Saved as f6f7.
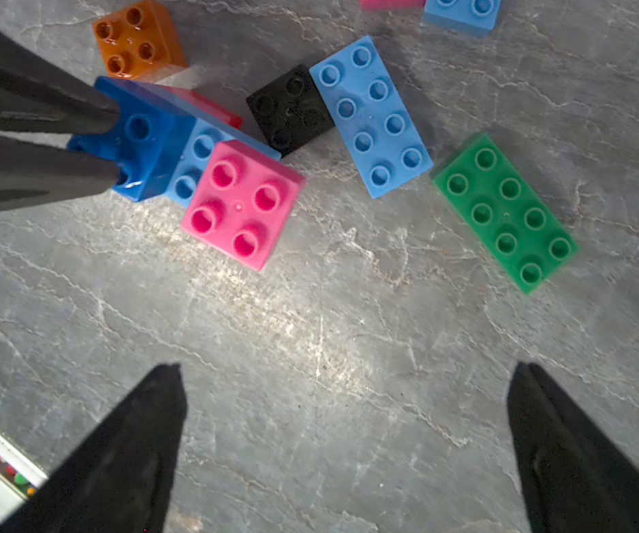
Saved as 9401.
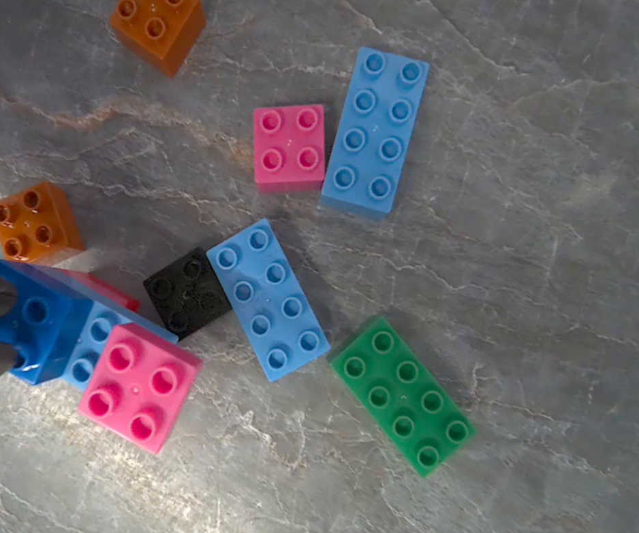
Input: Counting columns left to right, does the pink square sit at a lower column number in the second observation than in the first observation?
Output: yes
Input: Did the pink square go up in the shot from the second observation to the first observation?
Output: yes
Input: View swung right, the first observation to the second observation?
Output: yes
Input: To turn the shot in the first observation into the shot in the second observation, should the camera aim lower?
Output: no
